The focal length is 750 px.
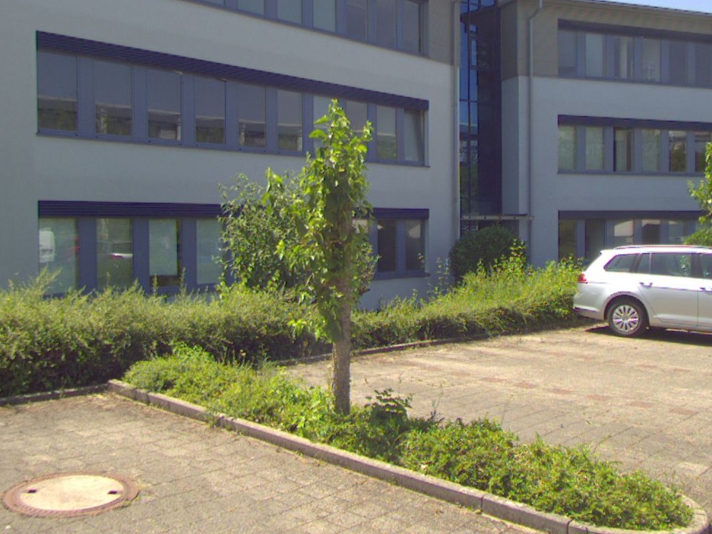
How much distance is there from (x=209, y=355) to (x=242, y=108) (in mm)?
12289

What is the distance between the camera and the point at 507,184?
2651cm

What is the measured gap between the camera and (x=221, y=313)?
8214mm

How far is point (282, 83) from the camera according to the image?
62.1 ft

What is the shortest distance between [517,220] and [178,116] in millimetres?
13369

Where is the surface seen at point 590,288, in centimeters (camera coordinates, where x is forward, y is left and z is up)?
(1301, -394, -34)

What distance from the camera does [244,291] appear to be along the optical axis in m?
9.38

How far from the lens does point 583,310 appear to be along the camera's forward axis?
43.6ft

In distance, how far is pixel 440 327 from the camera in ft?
37.2

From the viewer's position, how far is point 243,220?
11.2m

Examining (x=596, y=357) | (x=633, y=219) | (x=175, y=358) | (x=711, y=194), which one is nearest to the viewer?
(x=175, y=358)

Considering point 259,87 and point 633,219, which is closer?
point 259,87

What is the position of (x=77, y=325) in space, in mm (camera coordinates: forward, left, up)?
(7045, 2643, -535)

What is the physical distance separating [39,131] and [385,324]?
833 cm

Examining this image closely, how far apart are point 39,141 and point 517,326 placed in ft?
31.5

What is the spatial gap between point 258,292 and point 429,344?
2.98 meters

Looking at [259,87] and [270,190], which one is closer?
[270,190]

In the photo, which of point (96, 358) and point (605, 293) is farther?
point (605, 293)

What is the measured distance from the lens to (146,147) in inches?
632

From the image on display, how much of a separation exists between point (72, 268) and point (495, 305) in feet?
27.9

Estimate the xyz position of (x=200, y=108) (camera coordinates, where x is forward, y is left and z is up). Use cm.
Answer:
(1736, 364, 357)

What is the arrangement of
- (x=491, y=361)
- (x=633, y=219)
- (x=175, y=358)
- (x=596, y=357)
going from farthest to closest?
1. (x=633, y=219)
2. (x=596, y=357)
3. (x=491, y=361)
4. (x=175, y=358)

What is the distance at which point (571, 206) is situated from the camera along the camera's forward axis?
26.6 m
